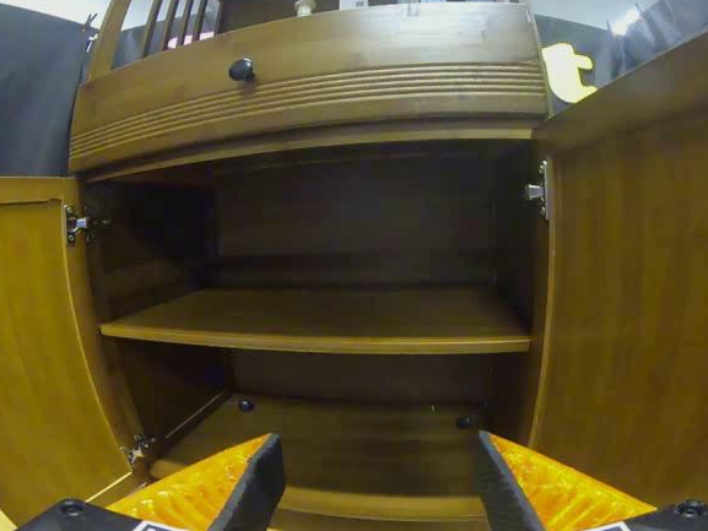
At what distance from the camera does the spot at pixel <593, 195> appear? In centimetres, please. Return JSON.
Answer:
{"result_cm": 21.8}
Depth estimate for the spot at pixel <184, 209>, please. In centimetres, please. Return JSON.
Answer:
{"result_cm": 64.2}
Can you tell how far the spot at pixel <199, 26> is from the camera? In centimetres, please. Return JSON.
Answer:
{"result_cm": 63.0}
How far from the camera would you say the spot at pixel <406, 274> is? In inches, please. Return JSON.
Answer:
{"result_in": 26.3}
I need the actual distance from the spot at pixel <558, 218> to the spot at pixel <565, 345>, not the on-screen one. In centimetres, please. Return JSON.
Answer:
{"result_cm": 11.3}
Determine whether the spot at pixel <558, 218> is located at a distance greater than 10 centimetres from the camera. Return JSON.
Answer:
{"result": true}
